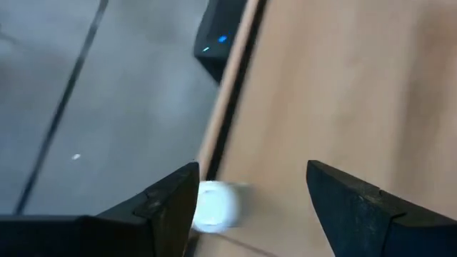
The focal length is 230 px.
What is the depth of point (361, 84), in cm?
30.3
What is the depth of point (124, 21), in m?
1.666
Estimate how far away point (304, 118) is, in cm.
31.1
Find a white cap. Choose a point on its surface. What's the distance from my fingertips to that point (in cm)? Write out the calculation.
Where the fingertips would meet: at (251, 171), depth ≈ 11.0 cm
White cap: at (213, 205), depth ≈ 21.6 cm
Forward = object depth − fingertip depth = 21.6 − 11.0 = 10.6 cm
Right of the fingertips ≈ -2.5 cm
Down from the fingertips ≈ 5.1 cm
Distance = √(forward² + right² + down²) = √(10.6² + (-2.5)² + 5.1²) = 12.0 cm
